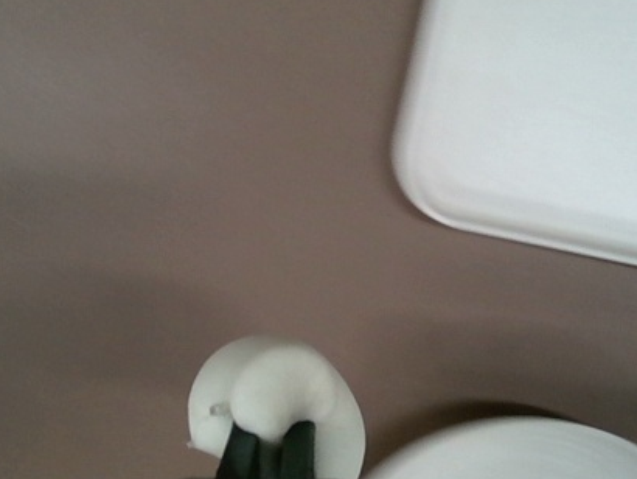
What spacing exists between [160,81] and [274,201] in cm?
7.9

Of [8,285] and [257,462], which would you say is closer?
[257,462]

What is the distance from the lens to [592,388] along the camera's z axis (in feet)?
0.973

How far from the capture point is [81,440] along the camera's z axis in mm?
309

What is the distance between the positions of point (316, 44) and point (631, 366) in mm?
219

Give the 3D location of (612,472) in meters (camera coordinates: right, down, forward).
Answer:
(0.143, 0.113, 0.291)

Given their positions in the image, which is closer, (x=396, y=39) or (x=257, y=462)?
(x=257, y=462)

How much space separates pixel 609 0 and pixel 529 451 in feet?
0.705

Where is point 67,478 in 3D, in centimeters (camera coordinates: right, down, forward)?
(-13.3, 12.6, 31.1)

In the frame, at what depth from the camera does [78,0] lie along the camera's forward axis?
28.8cm

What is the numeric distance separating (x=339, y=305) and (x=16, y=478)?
0.642ft

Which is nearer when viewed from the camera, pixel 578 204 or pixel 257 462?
pixel 257 462

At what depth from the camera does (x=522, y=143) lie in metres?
0.281

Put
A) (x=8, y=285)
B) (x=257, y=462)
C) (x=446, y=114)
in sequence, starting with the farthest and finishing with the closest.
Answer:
(x=8, y=285)
(x=446, y=114)
(x=257, y=462)

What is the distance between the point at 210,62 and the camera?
289 mm

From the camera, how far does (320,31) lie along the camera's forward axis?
0.936 feet

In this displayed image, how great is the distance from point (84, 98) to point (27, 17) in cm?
4.7

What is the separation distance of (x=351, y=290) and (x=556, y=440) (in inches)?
4.85

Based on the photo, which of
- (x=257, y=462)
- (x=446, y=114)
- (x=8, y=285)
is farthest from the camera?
(x=8, y=285)

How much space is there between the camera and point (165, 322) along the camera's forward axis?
0.301m

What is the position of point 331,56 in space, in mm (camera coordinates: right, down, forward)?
(6, -86, 286)

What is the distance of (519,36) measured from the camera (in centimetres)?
27.7

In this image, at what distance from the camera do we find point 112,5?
28.8 cm
